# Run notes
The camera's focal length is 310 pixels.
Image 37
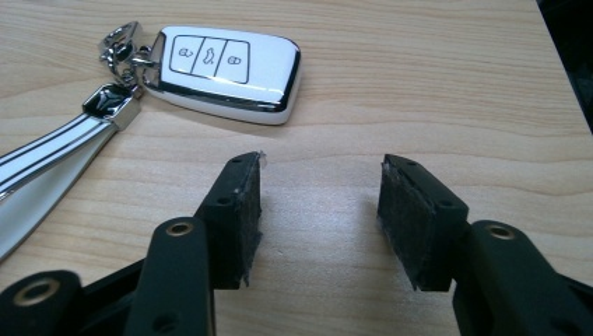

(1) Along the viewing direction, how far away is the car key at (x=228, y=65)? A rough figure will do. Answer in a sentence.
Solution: The camera is 123 mm from the car key at (x=228, y=65).
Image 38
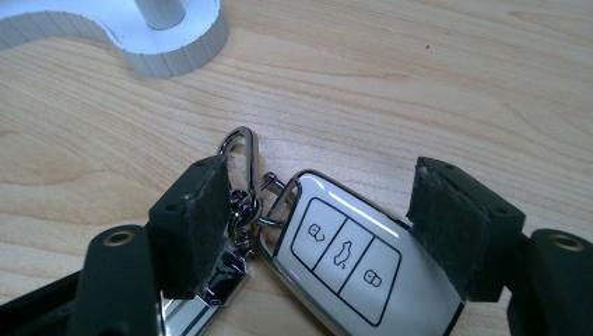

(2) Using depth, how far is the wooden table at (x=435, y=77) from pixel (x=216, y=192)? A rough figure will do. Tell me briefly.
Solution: Best guess: 118 mm.
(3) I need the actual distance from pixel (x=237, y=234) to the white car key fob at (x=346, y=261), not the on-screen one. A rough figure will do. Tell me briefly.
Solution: Close to 41 mm.
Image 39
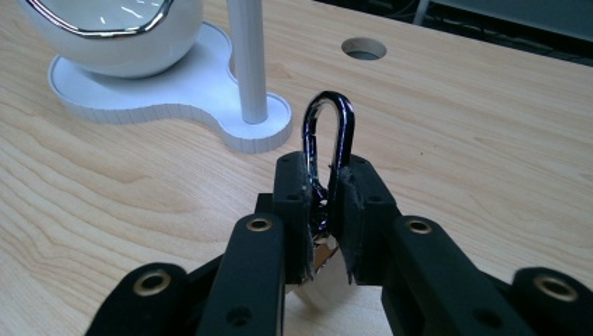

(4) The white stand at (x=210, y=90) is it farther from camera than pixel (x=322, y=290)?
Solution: Yes
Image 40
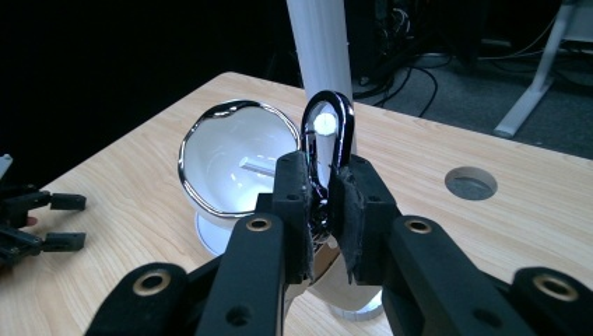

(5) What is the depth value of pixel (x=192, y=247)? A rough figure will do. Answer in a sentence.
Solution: Pixel (x=192, y=247) sits about 345 mm away.
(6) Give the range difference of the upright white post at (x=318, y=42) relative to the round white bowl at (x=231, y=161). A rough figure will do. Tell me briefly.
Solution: Close to -231 mm.
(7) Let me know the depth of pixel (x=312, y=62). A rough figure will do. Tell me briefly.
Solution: Maybe 123 mm.
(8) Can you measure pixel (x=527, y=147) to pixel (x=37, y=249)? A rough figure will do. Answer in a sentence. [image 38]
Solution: The distance is about 203 mm.
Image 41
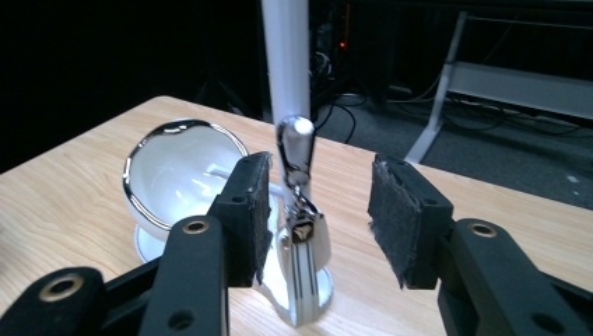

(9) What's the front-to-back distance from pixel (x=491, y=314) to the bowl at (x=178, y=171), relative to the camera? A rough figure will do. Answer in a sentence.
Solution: The bowl at (x=178, y=171) sits 303 mm further back.
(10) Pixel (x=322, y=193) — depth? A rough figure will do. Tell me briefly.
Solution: 401 mm from the camera.
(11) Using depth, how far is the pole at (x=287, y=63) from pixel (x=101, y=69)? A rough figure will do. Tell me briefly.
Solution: Close to 1231 mm.
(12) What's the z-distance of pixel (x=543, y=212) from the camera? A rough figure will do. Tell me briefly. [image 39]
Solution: Roughly 204 mm from the viewpoint.
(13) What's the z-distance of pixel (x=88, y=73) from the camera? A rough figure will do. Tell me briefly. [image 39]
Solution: Close to 276 mm.
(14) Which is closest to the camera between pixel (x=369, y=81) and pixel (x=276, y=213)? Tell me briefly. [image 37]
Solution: Pixel (x=276, y=213), by the look of it.
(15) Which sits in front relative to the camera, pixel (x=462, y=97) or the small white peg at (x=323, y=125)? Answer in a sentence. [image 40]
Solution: I'd say the small white peg at (x=323, y=125).
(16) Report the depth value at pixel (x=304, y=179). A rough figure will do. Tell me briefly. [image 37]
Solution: Around 117 mm.
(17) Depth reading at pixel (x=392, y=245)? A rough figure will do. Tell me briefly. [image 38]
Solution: 94 mm.
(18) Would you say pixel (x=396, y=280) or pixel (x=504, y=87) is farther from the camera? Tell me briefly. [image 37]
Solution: Probably pixel (x=504, y=87).
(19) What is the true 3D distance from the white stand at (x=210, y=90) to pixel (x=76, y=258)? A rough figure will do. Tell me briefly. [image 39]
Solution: Straight line: 156 mm.
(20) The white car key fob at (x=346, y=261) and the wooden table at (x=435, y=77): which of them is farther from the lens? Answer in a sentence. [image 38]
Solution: The farther one is the wooden table.
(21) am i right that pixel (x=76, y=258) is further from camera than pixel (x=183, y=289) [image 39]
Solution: Yes
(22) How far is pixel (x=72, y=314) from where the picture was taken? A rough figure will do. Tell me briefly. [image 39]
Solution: Depth: 159 mm.
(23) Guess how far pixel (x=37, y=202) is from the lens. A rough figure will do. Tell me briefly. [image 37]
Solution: 106 mm or so.
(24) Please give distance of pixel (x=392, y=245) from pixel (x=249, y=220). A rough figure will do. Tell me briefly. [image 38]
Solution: About 50 mm apart.
